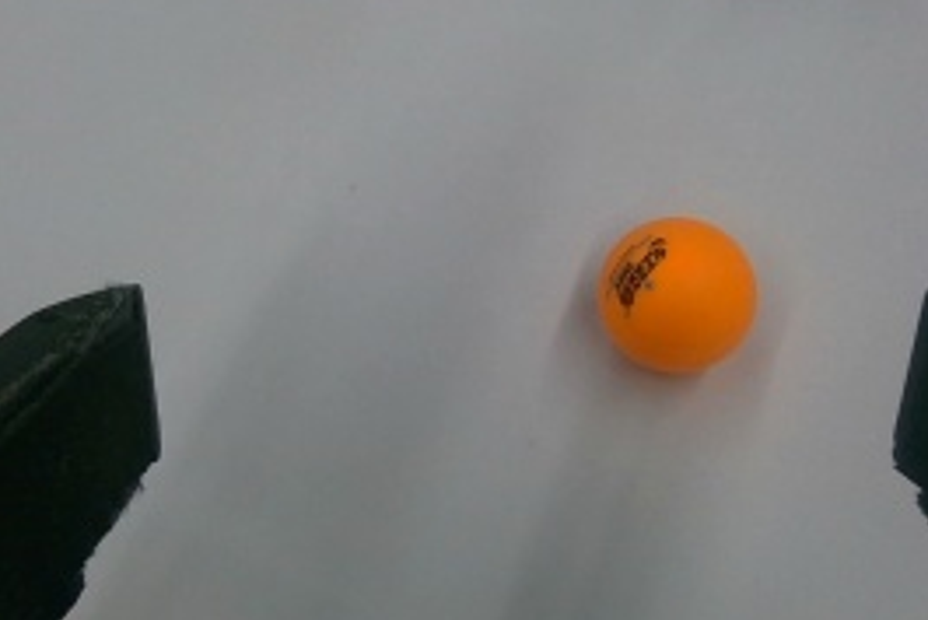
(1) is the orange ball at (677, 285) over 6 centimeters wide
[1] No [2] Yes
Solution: 1
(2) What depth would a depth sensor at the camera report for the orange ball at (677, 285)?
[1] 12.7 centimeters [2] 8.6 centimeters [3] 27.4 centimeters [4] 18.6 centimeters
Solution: 4
